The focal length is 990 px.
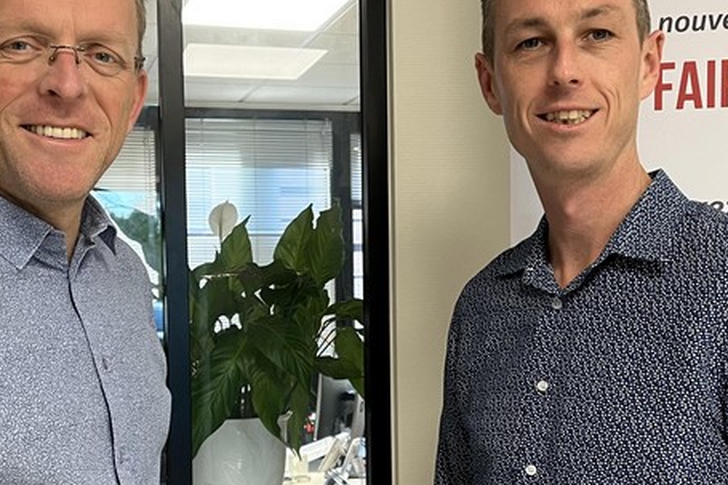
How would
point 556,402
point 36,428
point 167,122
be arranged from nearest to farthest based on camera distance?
1. point 36,428
2. point 556,402
3. point 167,122

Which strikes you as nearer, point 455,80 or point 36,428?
point 36,428

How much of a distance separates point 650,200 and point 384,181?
970 millimetres

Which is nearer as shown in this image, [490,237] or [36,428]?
[36,428]

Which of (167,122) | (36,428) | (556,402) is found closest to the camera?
(36,428)

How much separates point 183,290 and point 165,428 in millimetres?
806

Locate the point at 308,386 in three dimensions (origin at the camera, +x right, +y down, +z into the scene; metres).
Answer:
(-0.13, 0.34, 2.28)

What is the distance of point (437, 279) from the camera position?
87.7 inches

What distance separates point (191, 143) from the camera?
7.36 ft

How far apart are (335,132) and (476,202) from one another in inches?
14.4

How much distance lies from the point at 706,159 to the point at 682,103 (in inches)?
4.3

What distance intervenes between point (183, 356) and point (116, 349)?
90cm

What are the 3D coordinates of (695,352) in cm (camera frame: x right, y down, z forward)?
(42, 14, 126)

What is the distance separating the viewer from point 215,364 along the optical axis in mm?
2228

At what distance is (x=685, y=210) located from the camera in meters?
1.35

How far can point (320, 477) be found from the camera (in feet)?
7.55

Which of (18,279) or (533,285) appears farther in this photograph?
(533,285)

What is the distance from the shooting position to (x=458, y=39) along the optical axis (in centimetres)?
224

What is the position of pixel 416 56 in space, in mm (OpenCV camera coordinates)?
(114, -404, 2221)

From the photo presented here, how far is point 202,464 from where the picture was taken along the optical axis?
2.22 meters

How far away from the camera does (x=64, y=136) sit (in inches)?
46.5

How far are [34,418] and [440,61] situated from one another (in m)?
1.37

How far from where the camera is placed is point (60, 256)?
4.11ft
